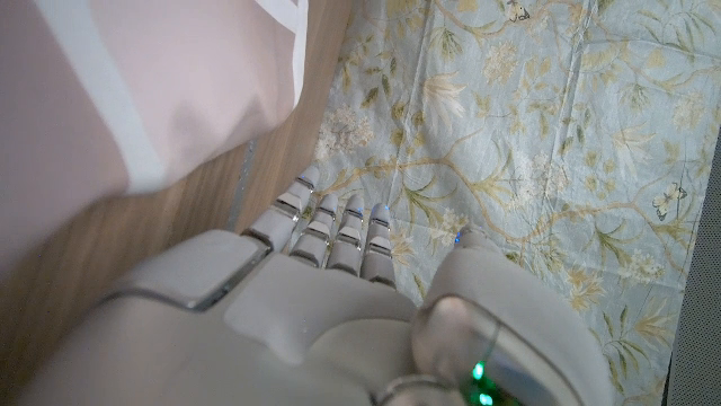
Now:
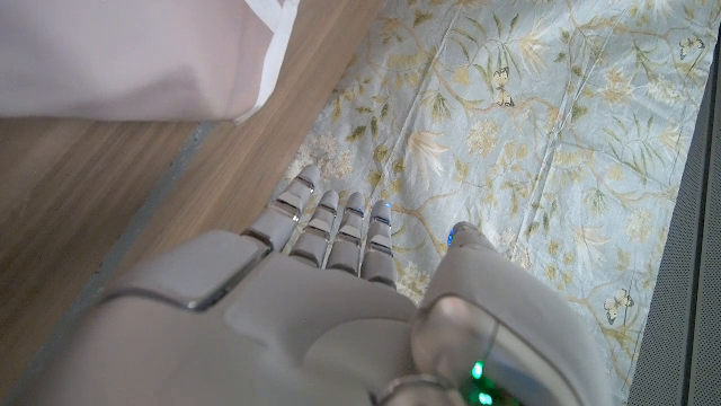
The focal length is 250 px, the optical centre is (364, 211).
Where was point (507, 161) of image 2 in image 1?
[530, 81]
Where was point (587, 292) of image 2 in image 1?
[633, 195]
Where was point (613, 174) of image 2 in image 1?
[653, 61]
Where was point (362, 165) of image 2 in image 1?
[382, 127]
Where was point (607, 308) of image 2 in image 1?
[657, 205]
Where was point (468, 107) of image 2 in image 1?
[479, 35]
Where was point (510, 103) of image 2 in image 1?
[525, 15]
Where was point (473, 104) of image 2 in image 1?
[484, 29]
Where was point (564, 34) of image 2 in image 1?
out of view
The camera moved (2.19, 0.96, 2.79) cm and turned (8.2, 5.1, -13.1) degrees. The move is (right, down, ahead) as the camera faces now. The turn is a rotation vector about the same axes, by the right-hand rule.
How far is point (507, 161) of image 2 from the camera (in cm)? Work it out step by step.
Same point in image 1: (530, 81)
Lens distortion: small, but non-square pixels can throw off triangulation
Depth ≈ 56.1 cm
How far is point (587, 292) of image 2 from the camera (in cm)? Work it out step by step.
Same point in image 1: (633, 195)
Lens distortion: small
With the camera's turn undone = (633, 195) rotated by (-8.2, -5.1, 13.1) degrees = (586, 285)
Shift in y = 285 - 292 = -7 px, too small to triangulate
Depth ≈ 56.3 cm
